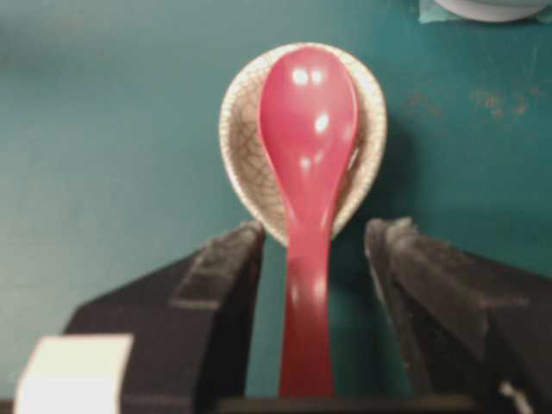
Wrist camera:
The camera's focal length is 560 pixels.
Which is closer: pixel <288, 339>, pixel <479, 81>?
pixel <288, 339>
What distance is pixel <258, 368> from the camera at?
19 centimeters
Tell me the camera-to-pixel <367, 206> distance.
21 centimeters
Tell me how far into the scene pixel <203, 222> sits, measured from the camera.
22 centimeters
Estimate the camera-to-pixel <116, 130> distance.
24 centimeters
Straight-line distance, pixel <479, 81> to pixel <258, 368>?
15 centimeters
